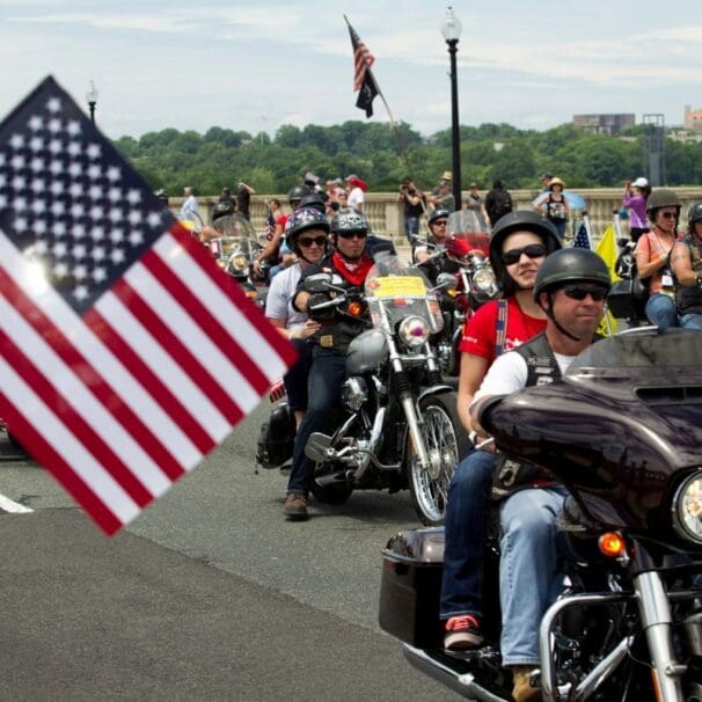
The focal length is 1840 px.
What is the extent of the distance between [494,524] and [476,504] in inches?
3.9

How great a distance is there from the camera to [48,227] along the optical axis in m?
3.71

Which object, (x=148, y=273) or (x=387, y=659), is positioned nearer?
(x=148, y=273)

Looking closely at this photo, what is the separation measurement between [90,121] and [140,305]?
1.31 feet

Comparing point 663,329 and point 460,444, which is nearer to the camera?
point 663,329

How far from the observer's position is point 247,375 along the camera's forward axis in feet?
12.5

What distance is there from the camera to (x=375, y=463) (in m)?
9.84

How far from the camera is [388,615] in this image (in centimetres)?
576

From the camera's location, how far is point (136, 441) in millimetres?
3816

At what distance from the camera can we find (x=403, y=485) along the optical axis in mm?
10047

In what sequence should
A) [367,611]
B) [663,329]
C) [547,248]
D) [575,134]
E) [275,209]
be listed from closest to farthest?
[663,329], [547,248], [367,611], [275,209], [575,134]

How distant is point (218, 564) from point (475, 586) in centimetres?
357

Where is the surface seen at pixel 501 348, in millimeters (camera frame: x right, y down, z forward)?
(512, -10, 6277)

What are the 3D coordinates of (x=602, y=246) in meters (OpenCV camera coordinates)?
(2.49, -1.04, 18.17)

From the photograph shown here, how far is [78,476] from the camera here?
3.77m

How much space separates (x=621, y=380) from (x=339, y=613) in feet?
10.8

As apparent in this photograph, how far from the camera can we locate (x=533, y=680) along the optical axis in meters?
5.03

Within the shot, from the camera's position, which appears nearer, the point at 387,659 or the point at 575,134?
the point at 387,659

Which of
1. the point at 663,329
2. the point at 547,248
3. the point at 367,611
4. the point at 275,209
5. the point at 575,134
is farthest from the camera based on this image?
the point at 575,134

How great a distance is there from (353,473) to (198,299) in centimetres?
618

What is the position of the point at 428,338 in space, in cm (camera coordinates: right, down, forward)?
(42, -7, 992)

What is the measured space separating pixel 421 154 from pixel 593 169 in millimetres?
7980

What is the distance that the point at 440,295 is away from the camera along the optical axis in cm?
1670
